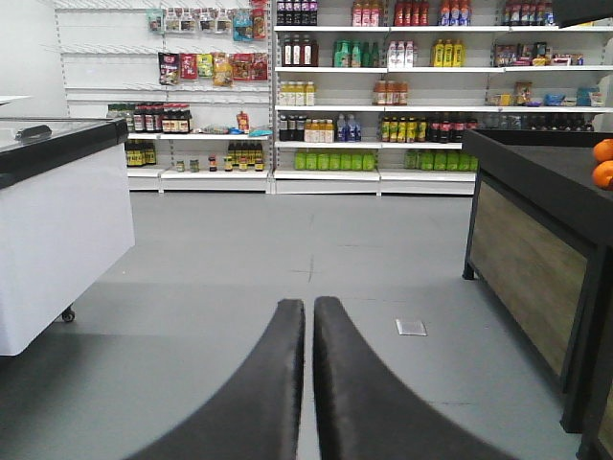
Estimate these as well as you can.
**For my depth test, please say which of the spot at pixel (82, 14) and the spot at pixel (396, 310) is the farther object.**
The spot at pixel (82, 14)

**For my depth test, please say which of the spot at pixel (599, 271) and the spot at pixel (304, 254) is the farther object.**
The spot at pixel (304, 254)

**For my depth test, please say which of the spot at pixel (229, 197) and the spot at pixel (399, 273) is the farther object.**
The spot at pixel (229, 197)

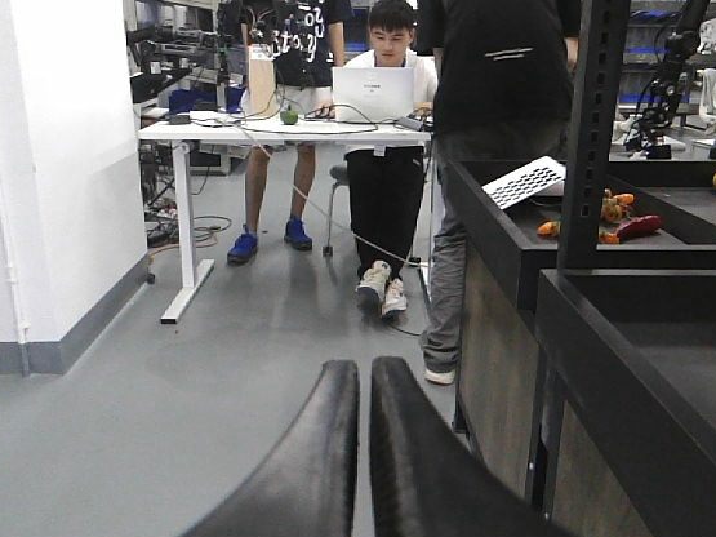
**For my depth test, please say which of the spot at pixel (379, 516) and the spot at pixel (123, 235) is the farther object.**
The spot at pixel (123, 235)

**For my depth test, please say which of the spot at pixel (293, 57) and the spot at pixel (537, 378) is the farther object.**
The spot at pixel (293, 57)

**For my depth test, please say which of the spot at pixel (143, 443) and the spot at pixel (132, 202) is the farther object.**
The spot at pixel (132, 202)

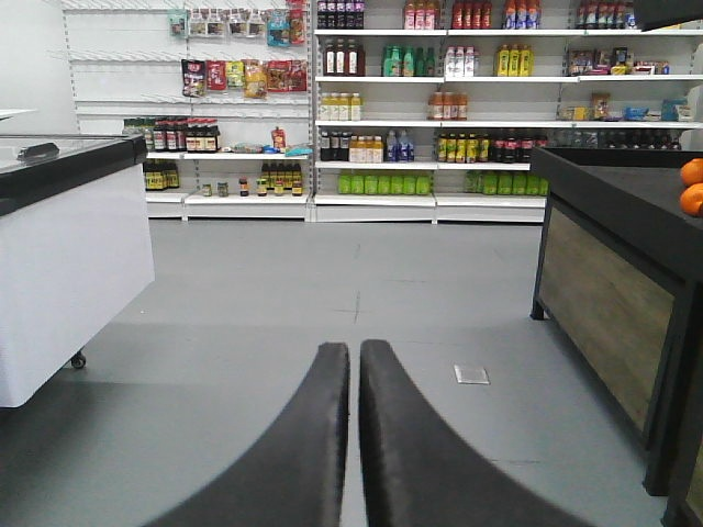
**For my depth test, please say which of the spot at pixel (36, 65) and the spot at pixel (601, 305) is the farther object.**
The spot at pixel (36, 65)

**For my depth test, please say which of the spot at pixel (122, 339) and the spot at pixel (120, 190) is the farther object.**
The spot at pixel (122, 339)

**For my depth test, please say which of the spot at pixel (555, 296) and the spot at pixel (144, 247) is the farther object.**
The spot at pixel (555, 296)

